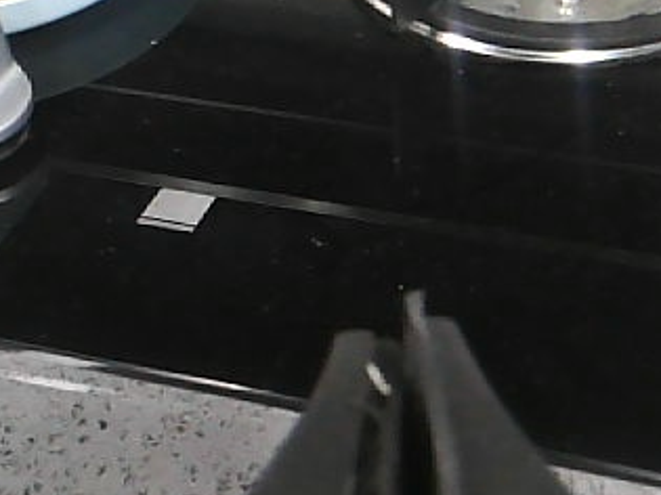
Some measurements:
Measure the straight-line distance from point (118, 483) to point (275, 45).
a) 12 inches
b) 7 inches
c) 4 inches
b

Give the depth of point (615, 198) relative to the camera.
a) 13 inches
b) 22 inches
a

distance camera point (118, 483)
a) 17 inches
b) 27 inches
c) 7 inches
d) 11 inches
d

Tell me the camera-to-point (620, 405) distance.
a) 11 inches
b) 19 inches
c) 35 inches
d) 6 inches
a

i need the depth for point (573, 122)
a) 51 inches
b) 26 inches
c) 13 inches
c

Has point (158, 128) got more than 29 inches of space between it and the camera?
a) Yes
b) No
b

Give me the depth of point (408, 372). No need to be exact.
4 inches

